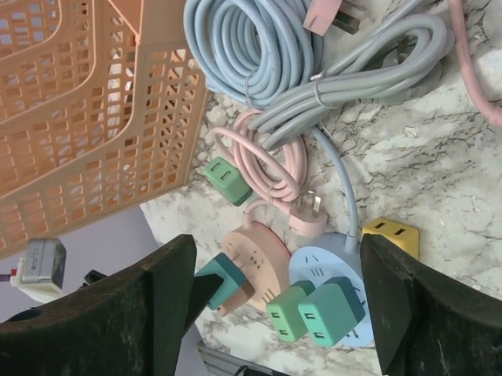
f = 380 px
Ignoring left-right and up-down, how far ahead of the fingers along the approach axis is the teal plug at 223,175? I need it in m. Number only.
0.193

How far must you still advance to be level with the green adapter at 330,310? I need it in m. Number only.
0.043

Give me the side offset to the teal plug at 223,175, measured from the fingertips. I need it in m. Number only. Count right as positive.
-0.068

How far must the arm move sideways so the gripper is aligned with the green adapter at 330,310? I need it in m. Number only. Count right as positive.
0.035

